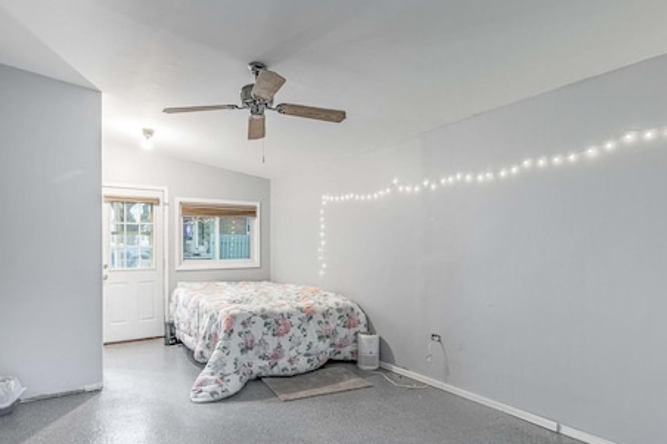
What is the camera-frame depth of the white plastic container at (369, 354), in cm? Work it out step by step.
Edge pixels: (368, 333), (368, 370)
Real span across the view ≈ 35.5 cm
Apparent span = 370 - 333 = 37 px
Focal length ≈ 430 px
Distance = focal length × real span / apparent span = 430 × 35.5 / 37 = 412.6 cm
